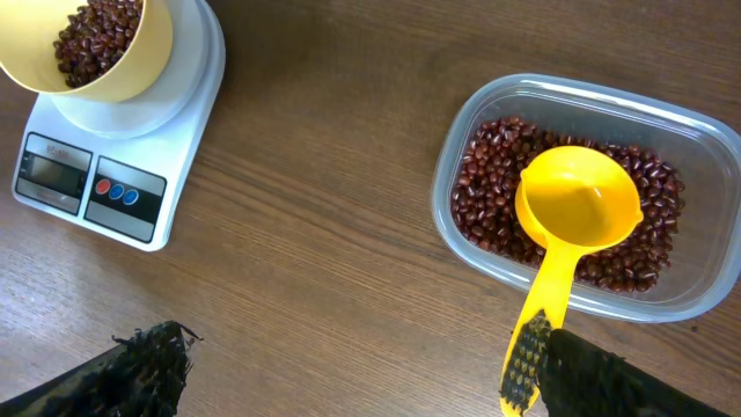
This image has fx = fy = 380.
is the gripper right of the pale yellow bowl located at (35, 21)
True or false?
True.

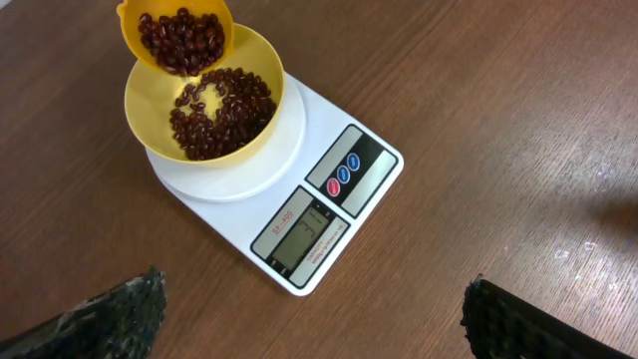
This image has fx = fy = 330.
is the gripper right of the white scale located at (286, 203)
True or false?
True.

